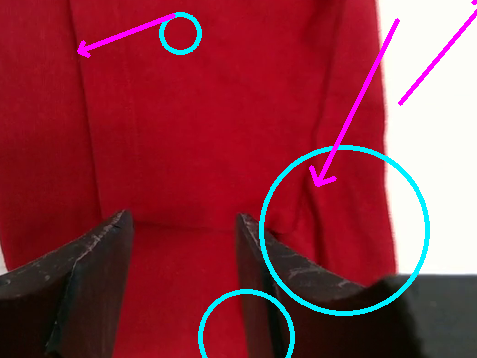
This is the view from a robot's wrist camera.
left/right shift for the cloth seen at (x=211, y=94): 0.015 metres to the right
